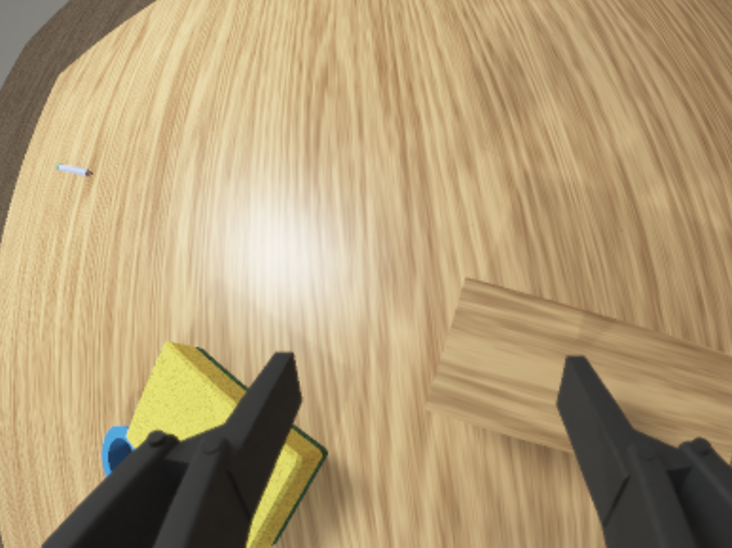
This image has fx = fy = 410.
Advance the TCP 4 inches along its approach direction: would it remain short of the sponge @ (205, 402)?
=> No
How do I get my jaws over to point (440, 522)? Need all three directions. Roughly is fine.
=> Right 0 inches; down 4 inches; forward 1 inch
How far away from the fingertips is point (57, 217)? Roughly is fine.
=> 17 inches
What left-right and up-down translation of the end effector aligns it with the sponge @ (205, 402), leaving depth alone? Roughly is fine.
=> Left 4 inches; down 2 inches
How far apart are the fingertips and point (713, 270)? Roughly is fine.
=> 7 inches
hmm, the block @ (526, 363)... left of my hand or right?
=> Right
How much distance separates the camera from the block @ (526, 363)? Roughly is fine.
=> 5 inches
